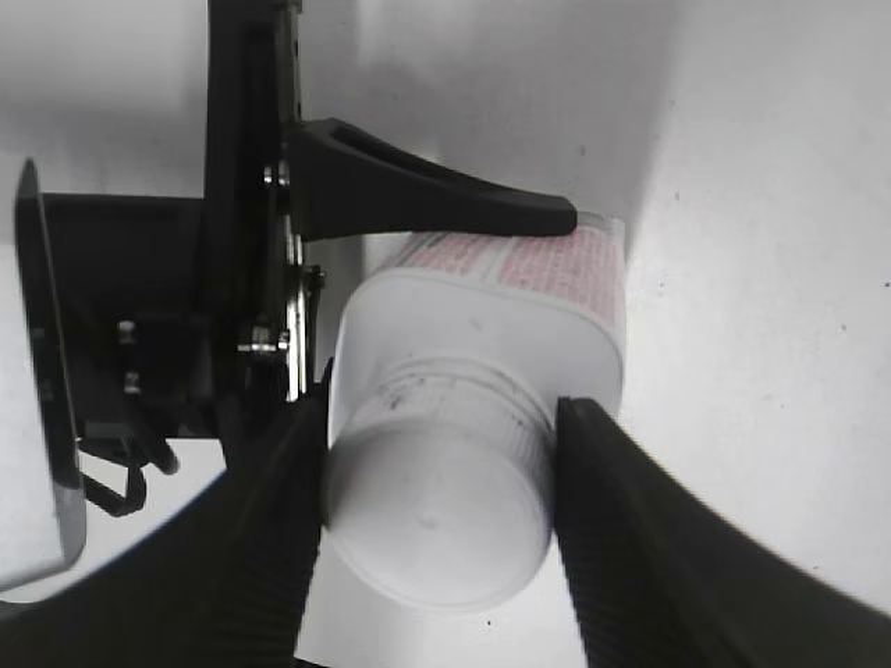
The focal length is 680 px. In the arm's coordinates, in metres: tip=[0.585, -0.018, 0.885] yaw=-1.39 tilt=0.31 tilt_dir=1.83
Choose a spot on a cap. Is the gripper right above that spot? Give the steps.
Cap: pixel (433, 519)
Where the gripper would land: (442, 451)
Offset right in the image ≈ 0.003 m
Offset up in the image ≈ -0.001 m
Image right, in the arm's axes = (cos(yaw), sin(yaw)) = (cos(-1.39), sin(-1.39)) = (0.180, -0.984)
Image up, in the arm's axes = (-sin(yaw), cos(yaw)) = (0.984, 0.180)
Move = offset right * image right + offset up * image up = 0.003 * (0.180, -0.984) + (-0.001) * (0.984, 0.180) = (0.000, -0.003) m
Goal = tip + move = (0.585, -0.018) + (0.000, -0.003) = (0.585, -0.021) m
Length of the move = sqrt(0.000^2 + (-0.003)^2) = 0.003 m
Lined up (within 0.02 m)? 0.003 < 0.02, so yes
